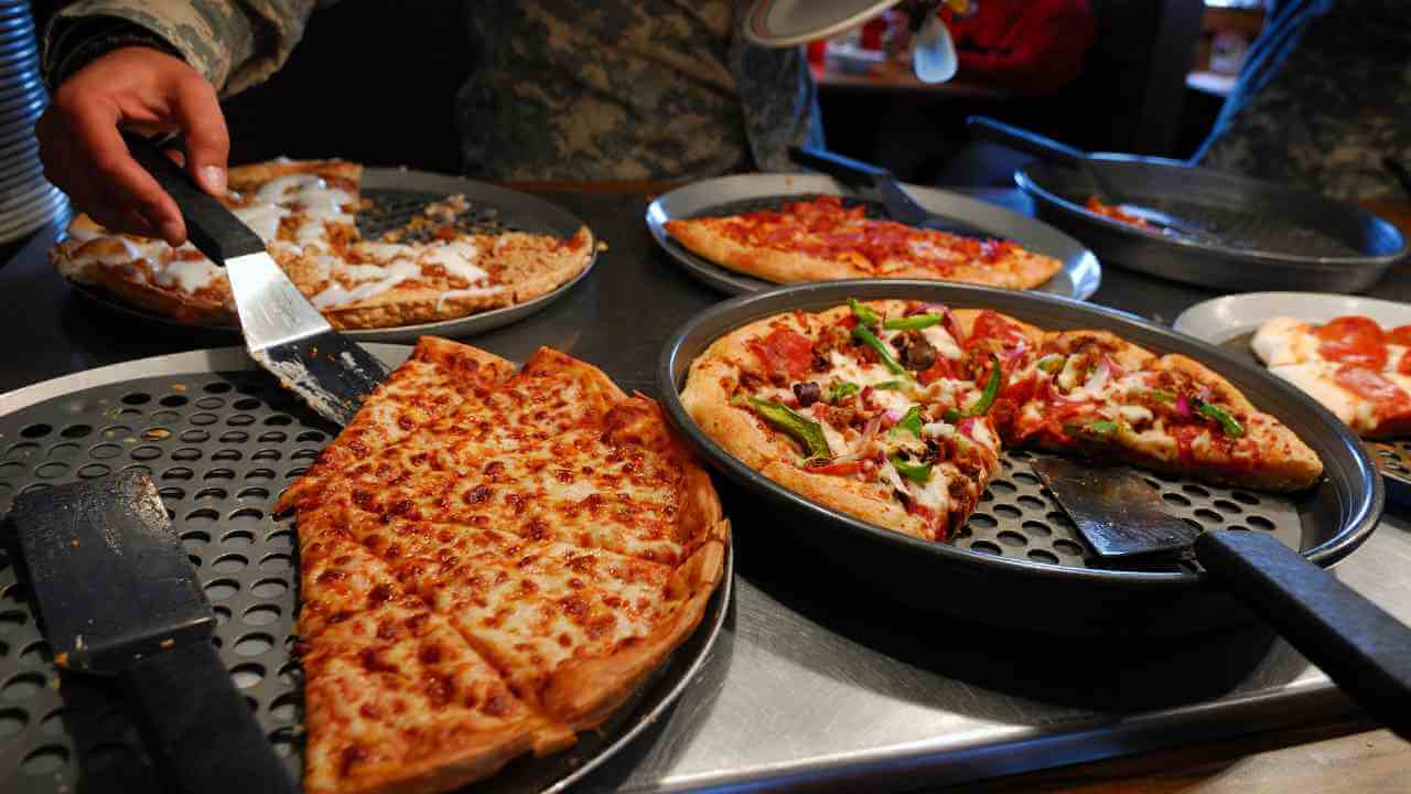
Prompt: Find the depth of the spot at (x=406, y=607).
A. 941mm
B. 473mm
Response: B

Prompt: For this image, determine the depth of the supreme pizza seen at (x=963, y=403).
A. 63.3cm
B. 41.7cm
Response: A

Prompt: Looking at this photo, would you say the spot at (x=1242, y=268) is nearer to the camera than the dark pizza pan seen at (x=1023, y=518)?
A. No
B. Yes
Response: A

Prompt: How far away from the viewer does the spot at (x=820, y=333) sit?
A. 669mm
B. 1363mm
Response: A

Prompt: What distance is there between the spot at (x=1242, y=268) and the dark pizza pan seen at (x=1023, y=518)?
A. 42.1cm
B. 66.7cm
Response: A

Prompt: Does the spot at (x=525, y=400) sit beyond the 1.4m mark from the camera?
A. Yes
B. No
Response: B

